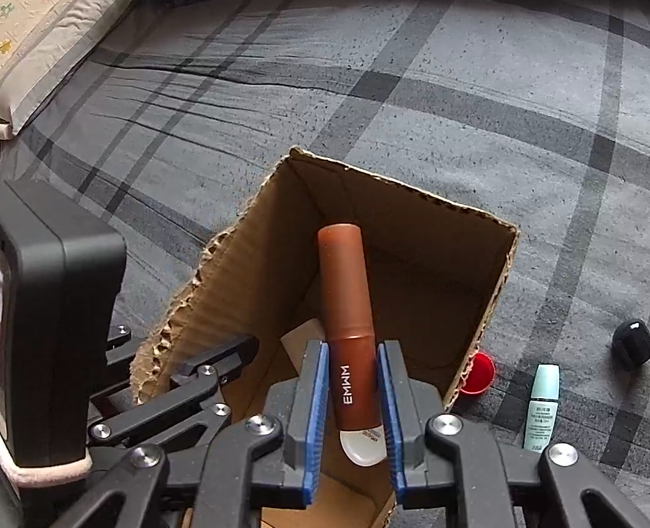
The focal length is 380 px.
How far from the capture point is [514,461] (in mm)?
65

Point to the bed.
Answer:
(484, 84)

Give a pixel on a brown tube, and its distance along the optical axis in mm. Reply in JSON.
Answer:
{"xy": [348, 312], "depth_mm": 121}

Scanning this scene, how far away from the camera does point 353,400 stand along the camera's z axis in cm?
11.2

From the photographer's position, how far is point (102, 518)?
52mm

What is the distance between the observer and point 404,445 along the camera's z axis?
73 mm

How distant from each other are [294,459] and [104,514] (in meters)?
0.042

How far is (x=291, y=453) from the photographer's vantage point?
0.238 feet

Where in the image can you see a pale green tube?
(539, 407)

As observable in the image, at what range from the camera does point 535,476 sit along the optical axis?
0.060 m

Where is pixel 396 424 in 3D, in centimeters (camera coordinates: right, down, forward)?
(1.6, 3.7, 8.2)

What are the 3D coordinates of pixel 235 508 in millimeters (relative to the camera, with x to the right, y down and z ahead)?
(-16, 42, 54)

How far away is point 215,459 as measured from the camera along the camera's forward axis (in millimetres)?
66

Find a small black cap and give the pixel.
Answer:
(634, 336)

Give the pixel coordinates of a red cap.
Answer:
[477, 371]

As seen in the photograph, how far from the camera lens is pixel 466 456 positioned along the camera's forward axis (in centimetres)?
6.4
